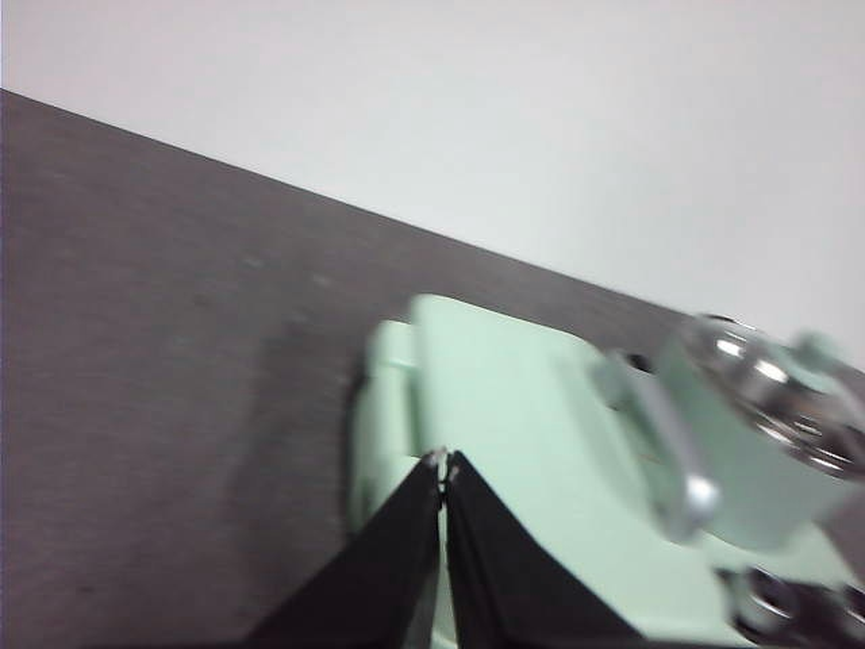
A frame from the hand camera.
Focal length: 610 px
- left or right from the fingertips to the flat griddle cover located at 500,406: right
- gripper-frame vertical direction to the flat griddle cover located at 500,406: down
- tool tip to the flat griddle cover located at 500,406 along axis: 231 millimetres
